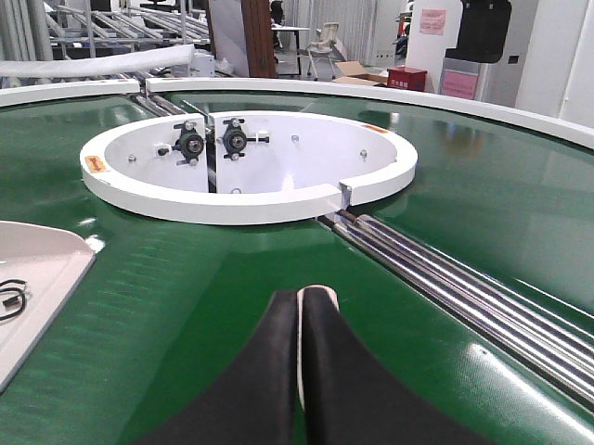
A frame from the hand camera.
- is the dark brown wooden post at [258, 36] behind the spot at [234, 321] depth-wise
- yep
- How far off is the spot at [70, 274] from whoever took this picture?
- 0.523 meters
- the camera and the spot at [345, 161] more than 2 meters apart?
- nope
